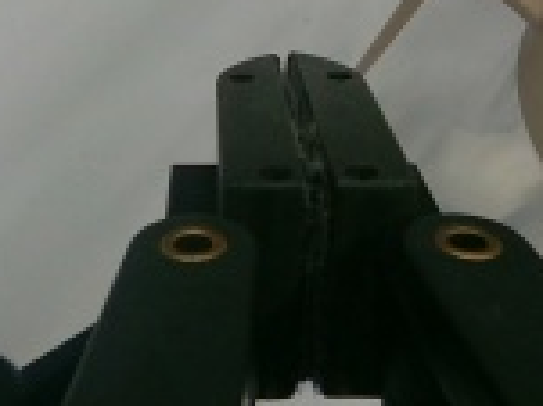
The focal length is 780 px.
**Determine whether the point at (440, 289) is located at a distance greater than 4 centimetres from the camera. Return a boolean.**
True

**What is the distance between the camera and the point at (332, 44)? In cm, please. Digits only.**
26.2

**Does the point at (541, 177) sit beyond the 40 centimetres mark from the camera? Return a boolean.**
False

